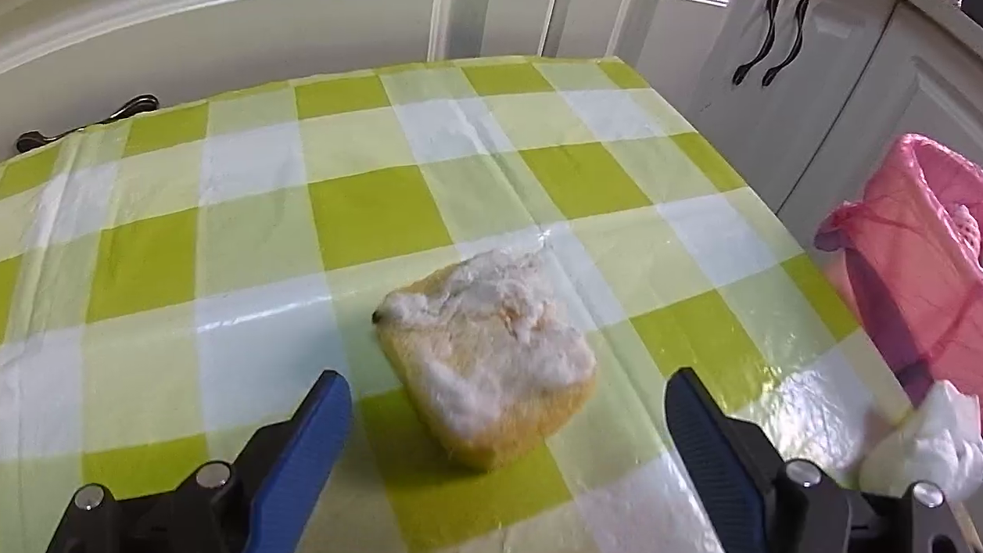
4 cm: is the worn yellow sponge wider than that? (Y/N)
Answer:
Y.
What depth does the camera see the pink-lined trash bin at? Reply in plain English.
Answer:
Approximately 20.1 cm.
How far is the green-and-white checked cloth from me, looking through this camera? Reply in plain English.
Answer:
It's 15.3 cm away.
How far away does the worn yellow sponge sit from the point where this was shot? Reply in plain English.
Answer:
That's 14.6 cm.
